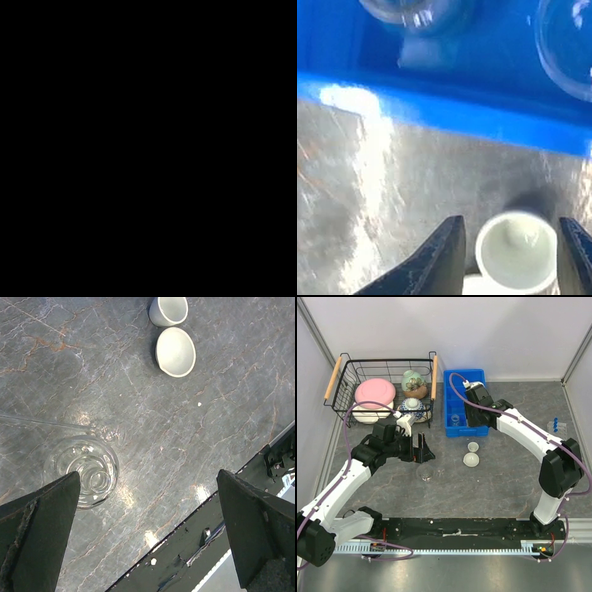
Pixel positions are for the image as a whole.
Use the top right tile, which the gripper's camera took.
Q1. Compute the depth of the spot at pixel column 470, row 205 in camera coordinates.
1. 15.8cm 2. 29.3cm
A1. 2

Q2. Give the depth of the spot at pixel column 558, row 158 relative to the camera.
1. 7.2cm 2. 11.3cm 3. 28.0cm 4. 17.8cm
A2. 3

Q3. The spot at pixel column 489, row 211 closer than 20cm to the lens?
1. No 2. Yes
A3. 1

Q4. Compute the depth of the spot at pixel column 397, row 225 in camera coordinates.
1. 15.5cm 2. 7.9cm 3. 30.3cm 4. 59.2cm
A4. 3

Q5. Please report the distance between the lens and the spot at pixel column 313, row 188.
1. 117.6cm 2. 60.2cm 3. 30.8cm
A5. 3

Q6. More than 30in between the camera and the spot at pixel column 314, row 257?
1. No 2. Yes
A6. 1

